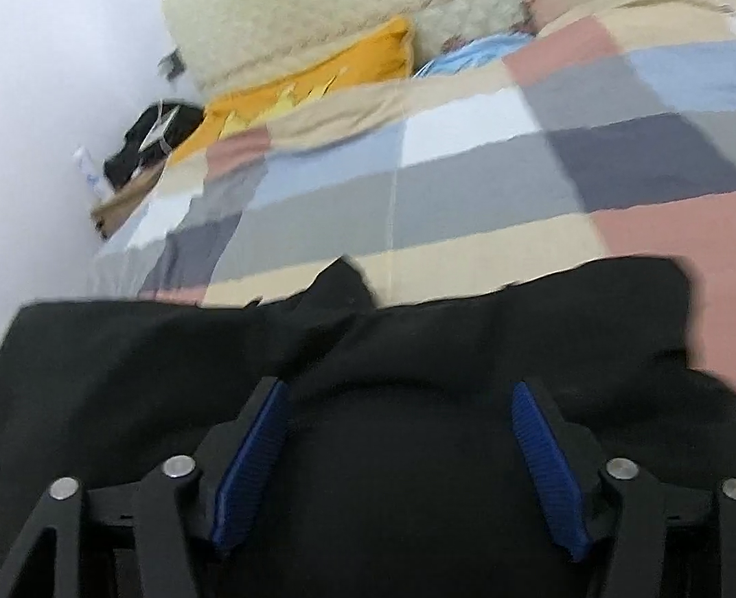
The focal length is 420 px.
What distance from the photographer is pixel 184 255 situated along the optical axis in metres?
0.621

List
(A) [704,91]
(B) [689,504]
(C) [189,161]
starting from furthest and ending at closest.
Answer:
1. (C) [189,161]
2. (A) [704,91]
3. (B) [689,504]

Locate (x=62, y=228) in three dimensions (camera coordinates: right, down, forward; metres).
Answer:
(-1.048, -0.220, 1.152)

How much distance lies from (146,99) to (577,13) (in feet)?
4.876

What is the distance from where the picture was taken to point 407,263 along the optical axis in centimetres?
39.3

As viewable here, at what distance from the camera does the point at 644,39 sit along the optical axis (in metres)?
0.433

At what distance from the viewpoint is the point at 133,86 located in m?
1.301

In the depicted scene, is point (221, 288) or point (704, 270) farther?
point (221, 288)

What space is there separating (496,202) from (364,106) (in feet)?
1.262

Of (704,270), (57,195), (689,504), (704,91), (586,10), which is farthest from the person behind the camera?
(57,195)

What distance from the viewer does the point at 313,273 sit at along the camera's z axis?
44.7cm

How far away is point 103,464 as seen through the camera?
12.4 centimetres

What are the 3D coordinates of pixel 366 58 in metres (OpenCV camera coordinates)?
(-0.010, -0.482, 0.754)

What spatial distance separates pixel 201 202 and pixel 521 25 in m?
0.760

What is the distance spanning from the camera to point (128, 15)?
1059 mm

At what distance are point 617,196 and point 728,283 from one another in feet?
0.461

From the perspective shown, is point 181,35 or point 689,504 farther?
point 181,35

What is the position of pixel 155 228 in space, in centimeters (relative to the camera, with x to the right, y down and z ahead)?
(-42.9, -13.4, 76.6)

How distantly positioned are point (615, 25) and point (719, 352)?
54.5 cm

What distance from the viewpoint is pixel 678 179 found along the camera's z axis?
1.008 feet

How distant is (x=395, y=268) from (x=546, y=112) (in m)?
0.300

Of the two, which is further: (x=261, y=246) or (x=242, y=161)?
(x=242, y=161)

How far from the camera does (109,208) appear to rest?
1.187 meters
